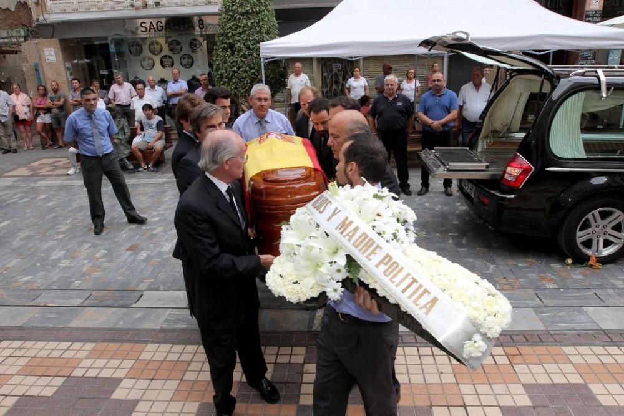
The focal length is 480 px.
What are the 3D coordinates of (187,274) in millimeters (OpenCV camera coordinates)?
(-772, 410, 2979)

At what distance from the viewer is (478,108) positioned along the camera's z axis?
297 inches

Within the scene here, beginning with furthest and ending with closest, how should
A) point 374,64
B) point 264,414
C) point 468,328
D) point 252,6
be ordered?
1. point 374,64
2. point 252,6
3. point 264,414
4. point 468,328

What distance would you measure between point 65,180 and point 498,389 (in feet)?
27.9

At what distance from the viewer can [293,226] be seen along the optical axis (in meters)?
2.15

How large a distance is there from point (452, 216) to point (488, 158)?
3.43 feet

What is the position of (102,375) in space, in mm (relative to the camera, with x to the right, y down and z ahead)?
(-1543, 1233, 3543)

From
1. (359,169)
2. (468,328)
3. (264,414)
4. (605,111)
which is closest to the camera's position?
(468,328)

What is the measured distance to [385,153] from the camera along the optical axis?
96.3 inches

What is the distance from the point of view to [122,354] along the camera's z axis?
3.78 meters

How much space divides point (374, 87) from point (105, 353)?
1176 cm

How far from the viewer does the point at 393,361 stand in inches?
97.6

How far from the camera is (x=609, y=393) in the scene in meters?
3.13

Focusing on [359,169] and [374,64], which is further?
[374,64]

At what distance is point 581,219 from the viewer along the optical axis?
474 centimetres

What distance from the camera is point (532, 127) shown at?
4.74m

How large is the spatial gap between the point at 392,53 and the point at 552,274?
3968mm

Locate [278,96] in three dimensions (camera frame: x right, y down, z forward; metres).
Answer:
(-0.96, -3.20, 13.76)

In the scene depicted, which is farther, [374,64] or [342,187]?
[374,64]

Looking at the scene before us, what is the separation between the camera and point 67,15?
13.6m

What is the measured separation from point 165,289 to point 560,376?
350 centimetres

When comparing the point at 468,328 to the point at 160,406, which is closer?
the point at 468,328

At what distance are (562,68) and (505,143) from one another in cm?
119
